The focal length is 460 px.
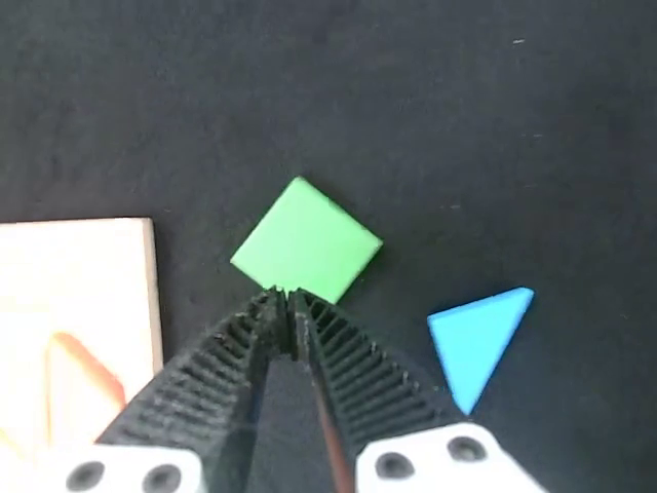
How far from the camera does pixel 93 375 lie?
0.505 ft

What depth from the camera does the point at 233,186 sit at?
160 millimetres

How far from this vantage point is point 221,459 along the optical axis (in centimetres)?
7.7

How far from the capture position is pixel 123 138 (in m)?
0.161

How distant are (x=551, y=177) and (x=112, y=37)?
0.512 feet

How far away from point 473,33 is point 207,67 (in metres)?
0.090

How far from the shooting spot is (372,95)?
0.158m

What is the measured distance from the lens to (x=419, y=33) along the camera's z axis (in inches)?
6.19

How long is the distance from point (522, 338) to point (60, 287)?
0.518ft

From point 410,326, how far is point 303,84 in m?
0.090

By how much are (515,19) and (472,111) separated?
0.110 ft

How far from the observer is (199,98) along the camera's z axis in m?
0.160

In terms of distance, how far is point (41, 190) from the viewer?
6.36 inches

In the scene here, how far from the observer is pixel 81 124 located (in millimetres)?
161

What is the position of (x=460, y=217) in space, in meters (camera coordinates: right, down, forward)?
(0.047, -0.008, 0.158)

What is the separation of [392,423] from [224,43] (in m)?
0.133

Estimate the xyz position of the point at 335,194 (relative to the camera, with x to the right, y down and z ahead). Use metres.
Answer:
(0.004, -0.015, 0.159)

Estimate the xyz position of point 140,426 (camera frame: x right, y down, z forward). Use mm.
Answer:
(-32, 32, 81)
